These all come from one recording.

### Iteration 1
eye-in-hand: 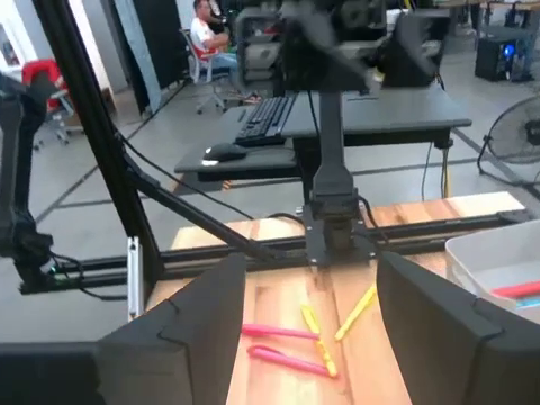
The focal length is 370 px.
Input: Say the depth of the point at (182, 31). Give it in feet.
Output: Approximately 16.8ft.

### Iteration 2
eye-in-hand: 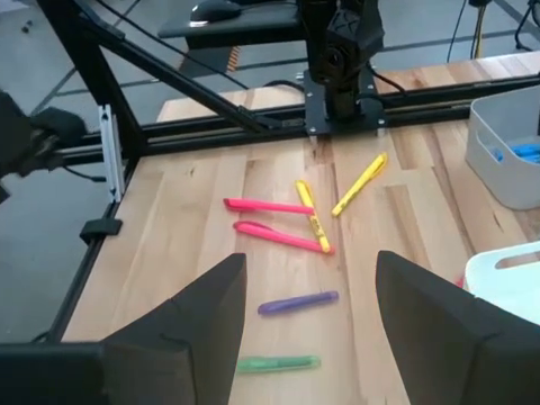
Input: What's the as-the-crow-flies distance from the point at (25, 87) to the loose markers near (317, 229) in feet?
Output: Approximately 11.8ft.
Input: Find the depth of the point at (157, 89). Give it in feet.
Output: Approximately 8.7ft.
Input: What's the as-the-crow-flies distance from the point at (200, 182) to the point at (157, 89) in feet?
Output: Approximately 7.7ft.

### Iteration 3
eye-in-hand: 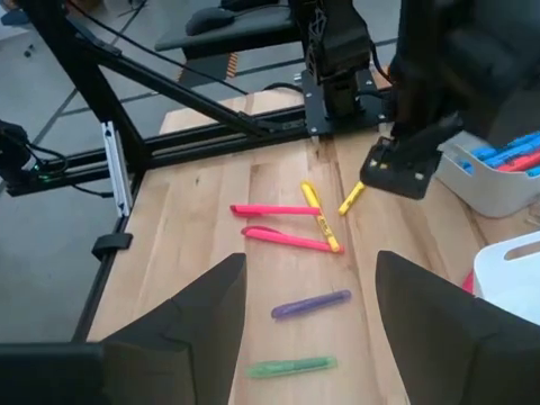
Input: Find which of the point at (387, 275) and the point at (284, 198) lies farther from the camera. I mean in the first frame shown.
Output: The point at (284, 198).
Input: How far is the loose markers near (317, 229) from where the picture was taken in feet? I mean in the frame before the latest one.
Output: Approximately 1.5ft.
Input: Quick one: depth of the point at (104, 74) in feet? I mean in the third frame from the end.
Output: Approximately 16.3ft.
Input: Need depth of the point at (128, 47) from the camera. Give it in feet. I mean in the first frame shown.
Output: Approximately 16.5ft.
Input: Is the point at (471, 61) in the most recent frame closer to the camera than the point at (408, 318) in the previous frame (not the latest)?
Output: No.
